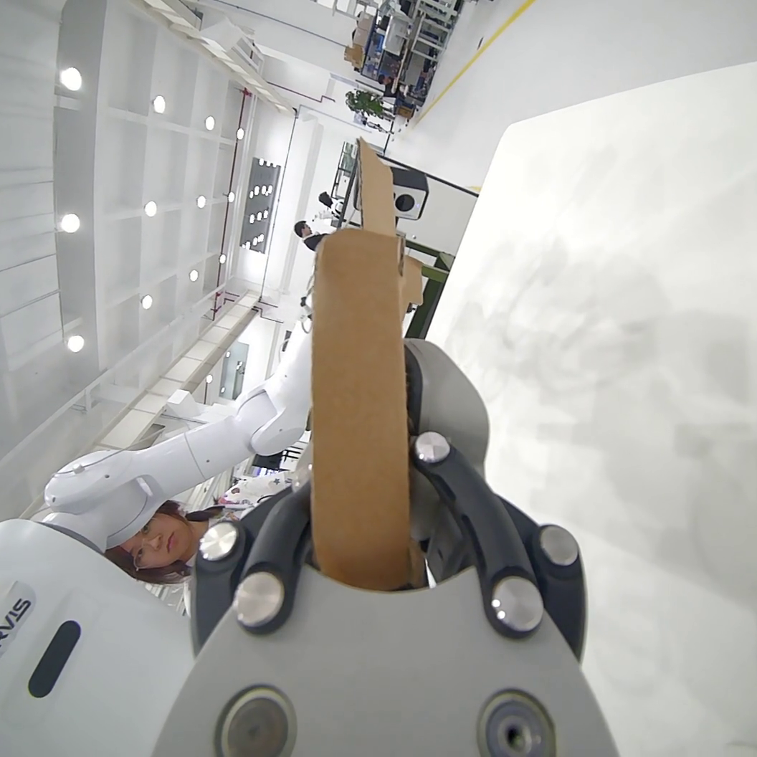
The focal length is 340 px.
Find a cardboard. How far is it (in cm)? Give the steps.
Location: (363, 277)
Endpoints: (312, 365), (404, 365)
Size in pixels = 404 − 312 = 92 px
Actual size ≈ 2.1 cm
Distance = focal length × actual size ÷ size in pixels = 340 × 2.1 ÷ 92 = 7.8 cm
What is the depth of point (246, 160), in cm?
559.3
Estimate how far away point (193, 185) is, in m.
5.169
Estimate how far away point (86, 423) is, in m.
4.502
